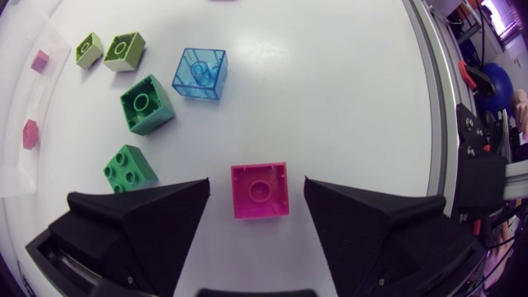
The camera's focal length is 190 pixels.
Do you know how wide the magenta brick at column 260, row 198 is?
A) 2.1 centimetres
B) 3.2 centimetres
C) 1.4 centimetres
B)
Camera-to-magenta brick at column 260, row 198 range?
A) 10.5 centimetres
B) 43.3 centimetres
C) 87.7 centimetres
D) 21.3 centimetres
A)
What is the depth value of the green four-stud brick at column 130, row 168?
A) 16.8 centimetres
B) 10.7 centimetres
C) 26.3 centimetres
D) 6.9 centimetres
B)
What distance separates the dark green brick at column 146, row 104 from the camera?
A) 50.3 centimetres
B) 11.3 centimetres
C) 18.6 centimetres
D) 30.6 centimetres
B)
